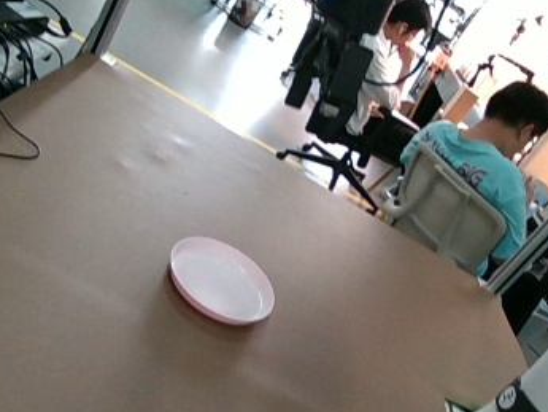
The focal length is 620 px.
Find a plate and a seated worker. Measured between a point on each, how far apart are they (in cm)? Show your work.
Plate: at (216, 275), depth ~ 101.7 cm
Seated worker: at (480, 151), depth ~ 211.6 cm
Gap across the image ~ 83.8 cm
Depth gap = 211.6 - 101.7 = 109.9 cm
Total distance = sqrt(gap across the image**2 + depth gap**2) = sqrt(83.8**2 + 109.9**2) = 138.2 cm
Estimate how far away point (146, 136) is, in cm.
129.8
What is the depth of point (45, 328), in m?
0.752
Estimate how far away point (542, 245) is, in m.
1.662
